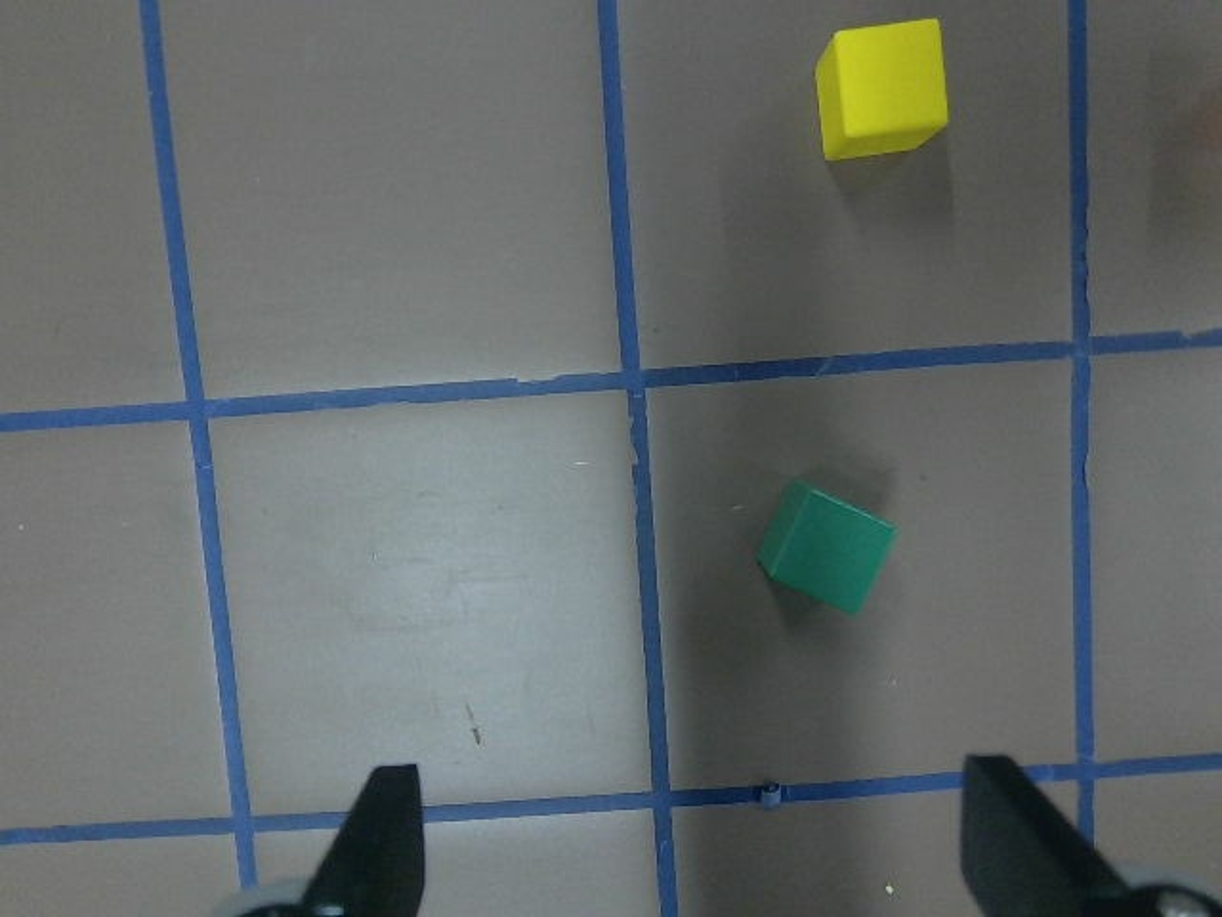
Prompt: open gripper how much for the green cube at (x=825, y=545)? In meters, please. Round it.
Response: roughly 0.06 m

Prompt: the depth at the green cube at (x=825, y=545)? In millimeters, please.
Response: Estimated at 440 mm.

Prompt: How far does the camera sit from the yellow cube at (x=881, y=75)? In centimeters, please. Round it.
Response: 41 cm from the camera.

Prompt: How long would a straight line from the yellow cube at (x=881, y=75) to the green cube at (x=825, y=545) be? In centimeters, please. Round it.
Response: ~22 cm

